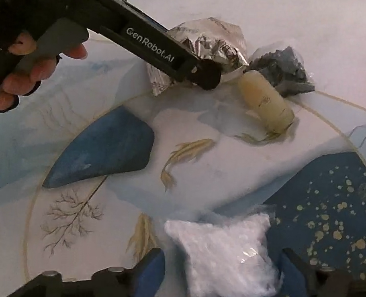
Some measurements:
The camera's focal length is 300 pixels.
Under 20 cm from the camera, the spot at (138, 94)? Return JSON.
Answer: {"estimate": false}
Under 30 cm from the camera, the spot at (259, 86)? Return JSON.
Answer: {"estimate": true}
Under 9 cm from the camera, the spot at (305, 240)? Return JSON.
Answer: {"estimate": false}
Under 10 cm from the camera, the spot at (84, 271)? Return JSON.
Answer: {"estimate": false}
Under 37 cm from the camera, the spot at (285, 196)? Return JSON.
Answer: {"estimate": true}
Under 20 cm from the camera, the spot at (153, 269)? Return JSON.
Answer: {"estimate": true}
